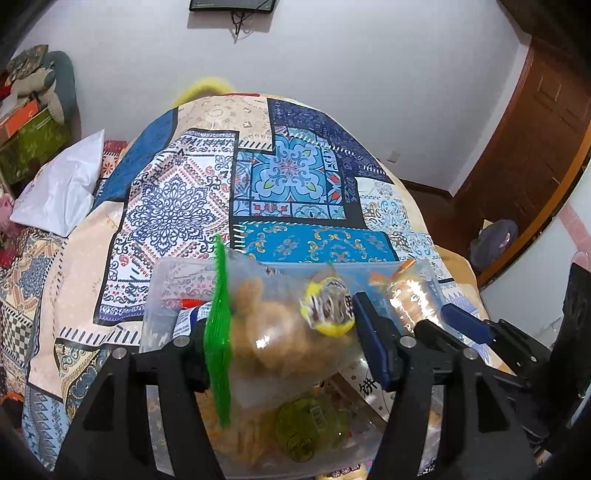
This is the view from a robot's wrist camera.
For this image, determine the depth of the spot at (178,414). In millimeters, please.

42 mm

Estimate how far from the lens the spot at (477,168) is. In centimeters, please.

140.0 cm

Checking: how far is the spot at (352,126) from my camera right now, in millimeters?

1237 mm

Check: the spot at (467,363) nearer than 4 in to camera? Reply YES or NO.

YES

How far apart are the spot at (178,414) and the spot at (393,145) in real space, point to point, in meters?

1.659 m

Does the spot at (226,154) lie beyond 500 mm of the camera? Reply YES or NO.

NO

